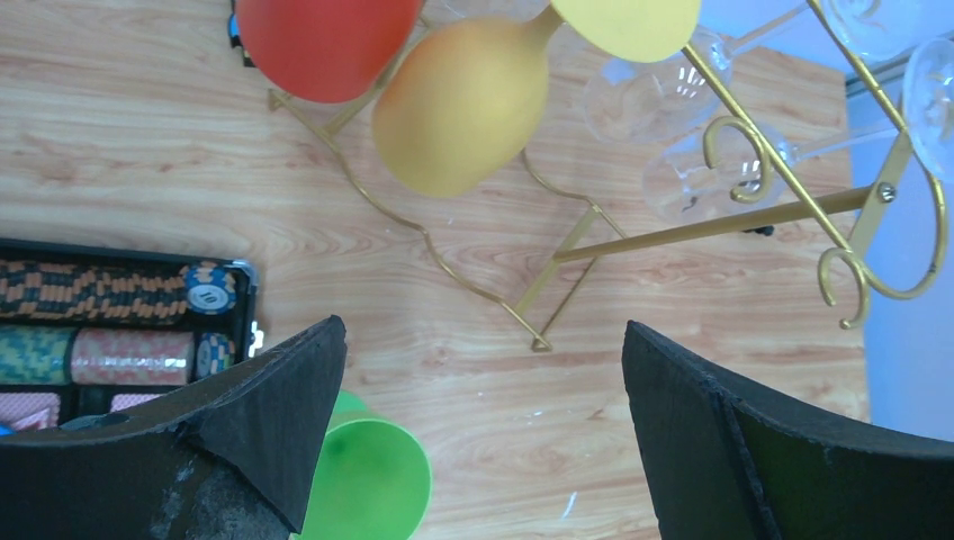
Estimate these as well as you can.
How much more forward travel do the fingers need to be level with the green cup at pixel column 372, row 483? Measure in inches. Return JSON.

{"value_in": 0.6}

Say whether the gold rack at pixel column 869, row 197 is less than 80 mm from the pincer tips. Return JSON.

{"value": false}

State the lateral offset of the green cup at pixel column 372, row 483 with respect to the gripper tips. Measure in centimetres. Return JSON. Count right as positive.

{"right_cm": -7.6}

